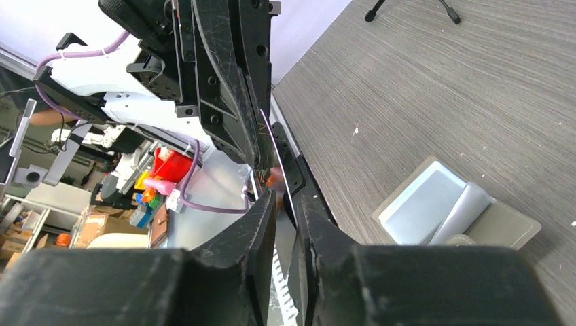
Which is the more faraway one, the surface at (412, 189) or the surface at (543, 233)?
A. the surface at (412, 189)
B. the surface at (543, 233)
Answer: A. the surface at (412, 189)
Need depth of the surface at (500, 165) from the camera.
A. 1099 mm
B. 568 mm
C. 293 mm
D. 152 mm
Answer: C. 293 mm
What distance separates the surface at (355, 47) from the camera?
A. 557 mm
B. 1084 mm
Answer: A. 557 mm
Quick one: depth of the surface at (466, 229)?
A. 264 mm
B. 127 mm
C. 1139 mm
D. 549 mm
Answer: A. 264 mm
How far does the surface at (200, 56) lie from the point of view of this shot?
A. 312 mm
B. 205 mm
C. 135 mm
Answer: B. 205 mm
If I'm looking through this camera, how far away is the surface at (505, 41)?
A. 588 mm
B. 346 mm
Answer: B. 346 mm
